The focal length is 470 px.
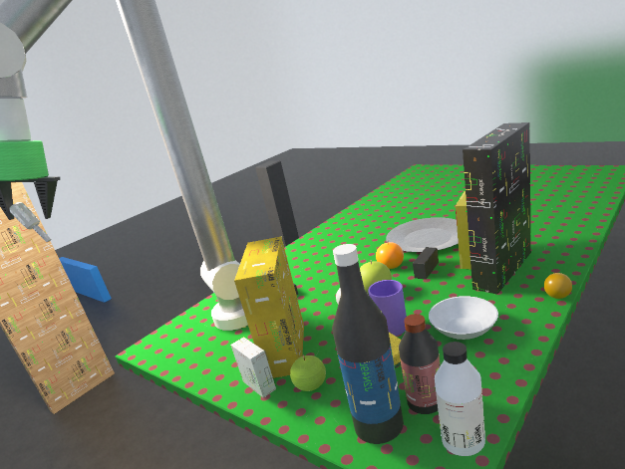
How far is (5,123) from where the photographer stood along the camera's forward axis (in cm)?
79.5

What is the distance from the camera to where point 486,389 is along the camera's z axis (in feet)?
2.352

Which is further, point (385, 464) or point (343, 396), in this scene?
point (343, 396)

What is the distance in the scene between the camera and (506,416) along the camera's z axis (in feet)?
2.164

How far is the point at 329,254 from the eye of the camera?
4.324ft

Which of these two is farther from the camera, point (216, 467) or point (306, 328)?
point (216, 467)

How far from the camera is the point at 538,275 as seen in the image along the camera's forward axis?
0.990 metres

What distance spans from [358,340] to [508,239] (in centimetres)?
52.5

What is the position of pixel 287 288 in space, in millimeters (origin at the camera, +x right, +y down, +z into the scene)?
(-46, 103, 882)

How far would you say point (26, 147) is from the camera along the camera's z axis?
31.66 inches

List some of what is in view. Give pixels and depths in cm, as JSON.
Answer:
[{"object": "box", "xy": [271, 304], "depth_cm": 80.1}, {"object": "bottle", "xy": [460, 402], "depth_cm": 58.0}]

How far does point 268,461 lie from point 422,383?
126.2 cm

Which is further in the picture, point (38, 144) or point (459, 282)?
point (459, 282)

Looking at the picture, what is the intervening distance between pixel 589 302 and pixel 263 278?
6.604ft

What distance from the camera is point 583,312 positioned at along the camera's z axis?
2.120m

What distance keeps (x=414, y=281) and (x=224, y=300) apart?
43.5 cm

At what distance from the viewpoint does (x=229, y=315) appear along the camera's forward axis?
104.4 cm

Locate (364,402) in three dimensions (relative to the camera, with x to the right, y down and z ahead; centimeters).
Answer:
(7.2, 23.6, 64.1)
